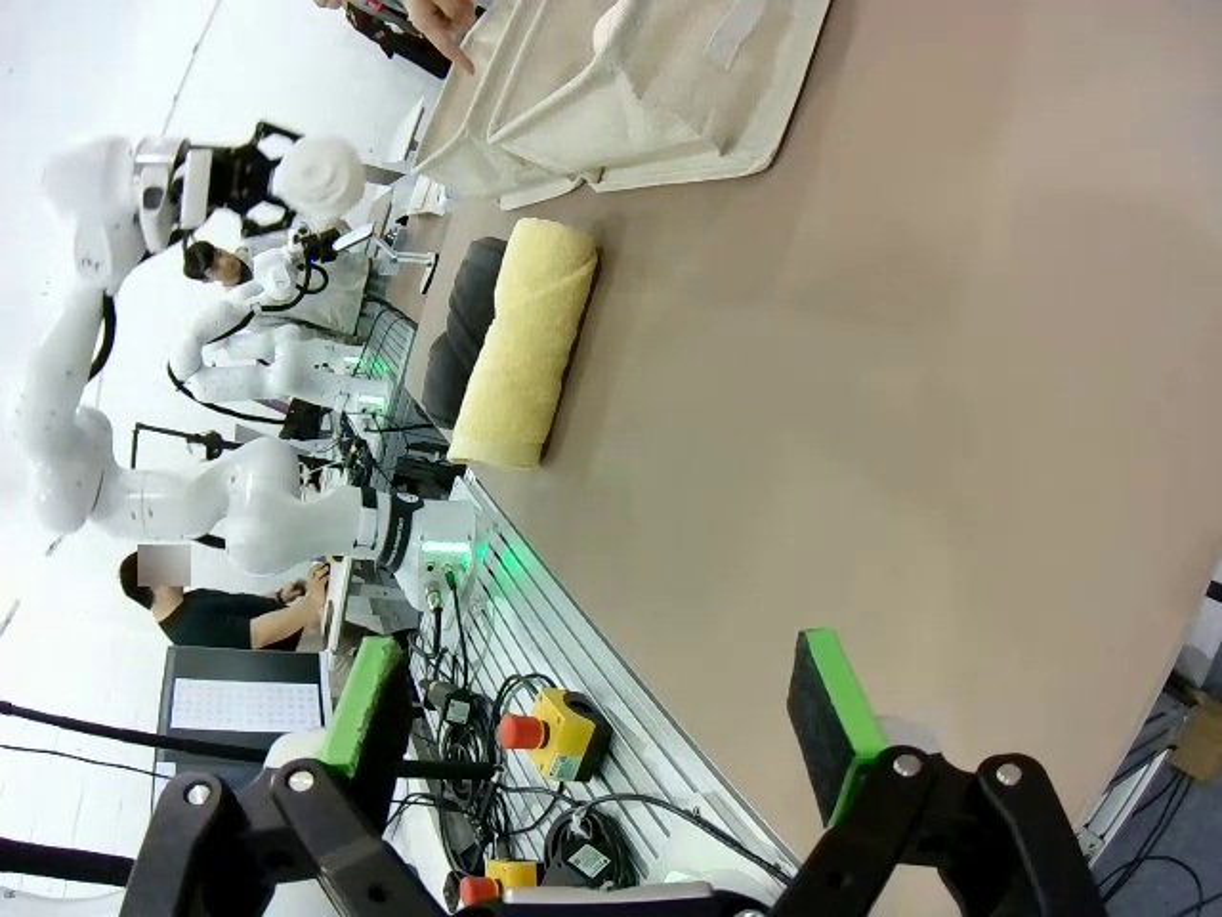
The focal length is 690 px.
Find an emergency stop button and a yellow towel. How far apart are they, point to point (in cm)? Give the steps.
Emergency stop button: at (533, 732), depth ≈ 66.7 cm
Yellow towel: at (522, 339), depth ≈ 55.8 cm
Offset in the image plane ≈ 37.3 cm
Depth offset = 66.7 − 55.8 = 10.9 cm
Total distance = √(offset in the image plane² + depth offset²) = √(37.3² + 10.9²) = 38.9 cm
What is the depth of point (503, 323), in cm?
56.4
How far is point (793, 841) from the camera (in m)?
0.285
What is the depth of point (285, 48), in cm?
420.3
